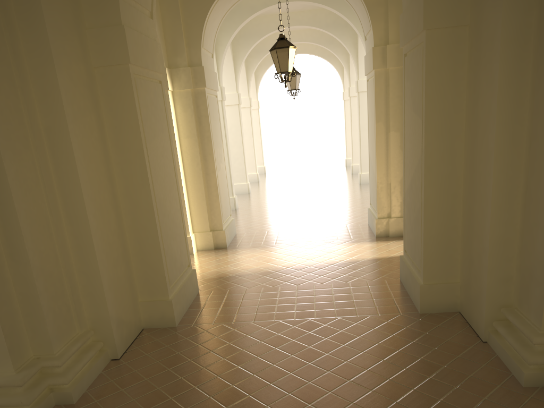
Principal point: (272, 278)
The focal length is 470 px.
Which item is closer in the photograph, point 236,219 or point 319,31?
point 236,219

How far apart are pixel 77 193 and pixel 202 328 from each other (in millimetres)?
2516

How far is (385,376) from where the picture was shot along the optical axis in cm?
504

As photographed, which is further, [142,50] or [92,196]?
[142,50]

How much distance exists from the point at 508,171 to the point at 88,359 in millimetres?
5174

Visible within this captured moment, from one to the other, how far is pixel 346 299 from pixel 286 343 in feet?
5.55

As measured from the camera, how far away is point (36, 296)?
4.96 m

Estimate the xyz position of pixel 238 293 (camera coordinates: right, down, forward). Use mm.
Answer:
(-570, 262, 7983)

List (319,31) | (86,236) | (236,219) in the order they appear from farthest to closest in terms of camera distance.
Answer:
(319,31) → (236,219) → (86,236)

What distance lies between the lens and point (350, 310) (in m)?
6.84

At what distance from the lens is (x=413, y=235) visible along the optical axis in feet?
22.4

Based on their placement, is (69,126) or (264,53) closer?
(69,126)

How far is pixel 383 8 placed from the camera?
9.31 metres

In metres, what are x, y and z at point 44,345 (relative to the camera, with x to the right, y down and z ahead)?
(-2.52, 0.74, 5.15)

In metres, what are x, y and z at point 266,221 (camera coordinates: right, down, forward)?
(-0.16, -1.66, 13.65)

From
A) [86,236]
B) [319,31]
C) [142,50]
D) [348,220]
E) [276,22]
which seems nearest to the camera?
[86,236]

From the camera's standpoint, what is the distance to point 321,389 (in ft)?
16.1

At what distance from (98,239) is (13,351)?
1580 mm

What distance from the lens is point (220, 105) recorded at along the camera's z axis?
1507cm

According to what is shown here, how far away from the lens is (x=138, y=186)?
6.28 m

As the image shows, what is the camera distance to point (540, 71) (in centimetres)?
435

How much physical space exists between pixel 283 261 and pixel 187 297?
2.72 m

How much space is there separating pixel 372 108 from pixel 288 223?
4.00 metres
